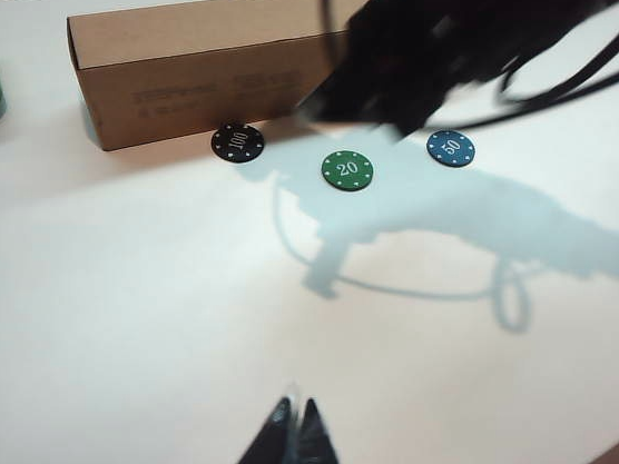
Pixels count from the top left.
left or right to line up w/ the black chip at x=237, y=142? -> left
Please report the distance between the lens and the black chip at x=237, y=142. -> 37.6 centimeters
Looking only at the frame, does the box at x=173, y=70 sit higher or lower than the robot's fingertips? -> higher
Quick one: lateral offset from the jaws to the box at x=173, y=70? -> left: 10.7 centimeters
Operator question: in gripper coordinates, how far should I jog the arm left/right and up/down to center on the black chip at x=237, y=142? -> left: 7.3 centimeters; down: 5.4 centimeters
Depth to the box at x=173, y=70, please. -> 33.5 centimeters
